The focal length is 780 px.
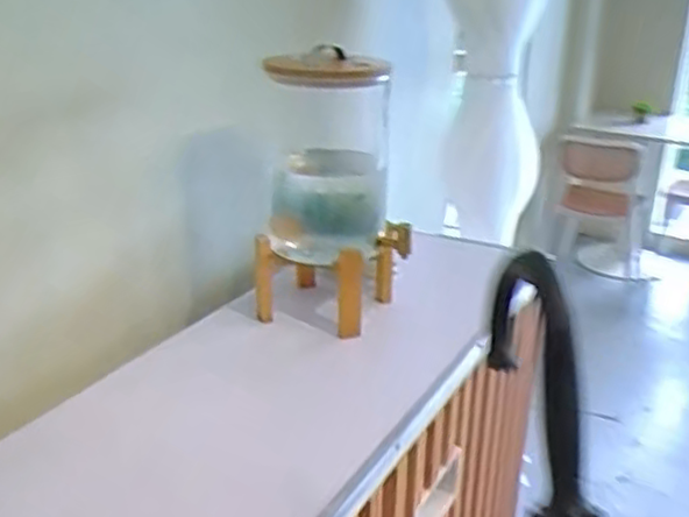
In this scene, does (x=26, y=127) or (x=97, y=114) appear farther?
(x=97, y=114)

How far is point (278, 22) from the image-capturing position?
1.56 meters

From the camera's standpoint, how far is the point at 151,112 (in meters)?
1.37

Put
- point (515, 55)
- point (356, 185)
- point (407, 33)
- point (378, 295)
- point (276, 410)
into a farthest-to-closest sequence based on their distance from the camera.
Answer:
point (407, 33) → point (515, 55) → point (378, 295) → point (356, 185) → point (276, 410)

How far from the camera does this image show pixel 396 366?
1.23m

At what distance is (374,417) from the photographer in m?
1.11

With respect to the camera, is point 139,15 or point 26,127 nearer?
point 26,127

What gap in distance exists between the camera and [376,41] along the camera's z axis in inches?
82.17

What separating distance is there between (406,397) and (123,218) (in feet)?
1.91

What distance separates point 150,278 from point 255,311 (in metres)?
0.24

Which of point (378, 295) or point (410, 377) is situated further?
point (378, 295)

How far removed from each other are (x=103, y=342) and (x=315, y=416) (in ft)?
1.46

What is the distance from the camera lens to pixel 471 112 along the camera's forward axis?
188.6 centimetres

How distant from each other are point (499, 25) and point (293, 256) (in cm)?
85.9

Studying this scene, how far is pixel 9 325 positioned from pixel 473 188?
1.17 meters

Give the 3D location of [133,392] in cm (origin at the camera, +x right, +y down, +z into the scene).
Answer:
(-27.4, 17.5, 101.3)

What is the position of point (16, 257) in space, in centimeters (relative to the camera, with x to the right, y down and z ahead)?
(-47.6, 0.0, 114.7)

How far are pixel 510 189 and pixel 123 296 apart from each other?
956 mm

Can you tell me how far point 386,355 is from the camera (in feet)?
4.12

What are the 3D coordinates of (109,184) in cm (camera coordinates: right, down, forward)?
(-39.1, -12.3, 131.7)

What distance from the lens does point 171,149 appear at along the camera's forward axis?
1.43 meters

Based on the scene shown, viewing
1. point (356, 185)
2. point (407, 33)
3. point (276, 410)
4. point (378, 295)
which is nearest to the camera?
point (276, 410)

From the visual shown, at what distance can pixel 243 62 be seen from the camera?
1.53 meters
